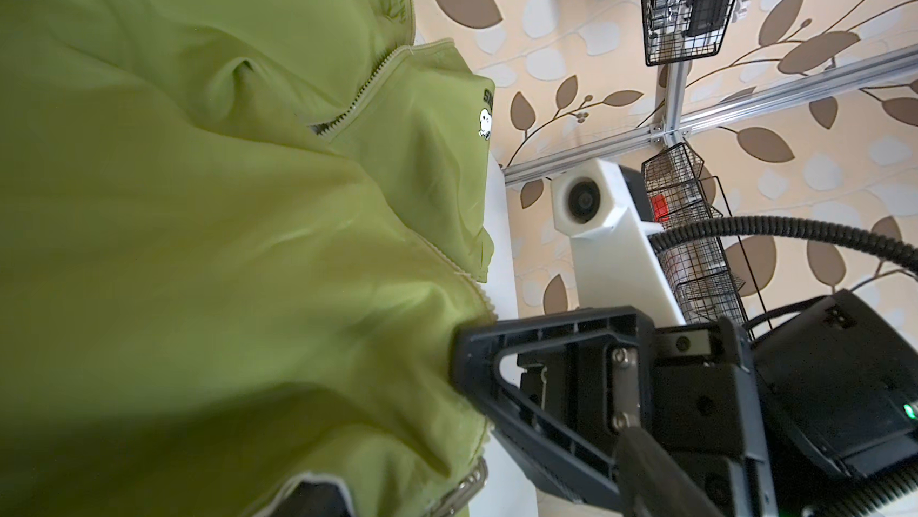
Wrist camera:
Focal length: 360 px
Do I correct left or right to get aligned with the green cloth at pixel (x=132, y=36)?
left
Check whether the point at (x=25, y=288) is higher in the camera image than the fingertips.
yes
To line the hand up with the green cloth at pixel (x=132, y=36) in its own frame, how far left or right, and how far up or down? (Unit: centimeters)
16.9 left, 9.3 up
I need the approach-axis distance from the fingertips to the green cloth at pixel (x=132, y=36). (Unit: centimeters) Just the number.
13.2
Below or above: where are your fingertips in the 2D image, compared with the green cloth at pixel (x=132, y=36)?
below
